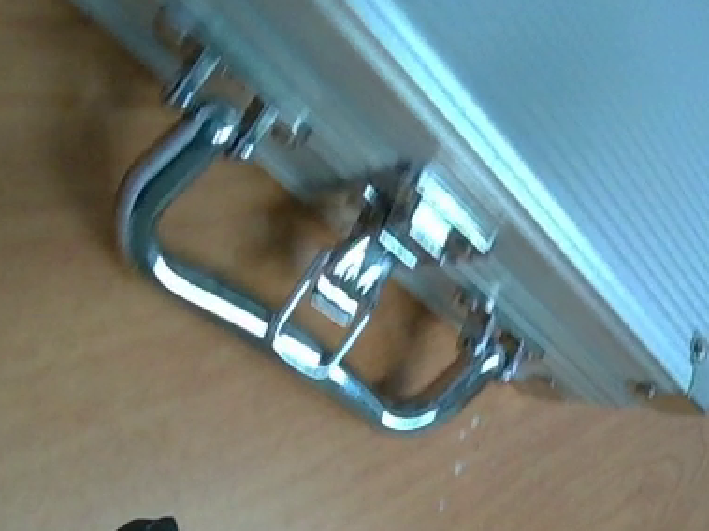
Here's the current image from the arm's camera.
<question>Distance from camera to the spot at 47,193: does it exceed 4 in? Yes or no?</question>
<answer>yes</answer>
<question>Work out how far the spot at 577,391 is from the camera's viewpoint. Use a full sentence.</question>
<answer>Looking through the camera, the spot at 577,391 is about 8.6 in away.</answer>
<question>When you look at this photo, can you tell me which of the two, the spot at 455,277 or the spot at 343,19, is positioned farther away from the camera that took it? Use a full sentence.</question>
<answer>For the spot at 455,277 versus the spot at 343,19, the deeper object is the spot at 455,277.</answer>
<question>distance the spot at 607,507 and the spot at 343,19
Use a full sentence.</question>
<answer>In the real scene, the spot at 607,507 and the spot at 343,19 are separated by 8.9 in, point to point.</answer>
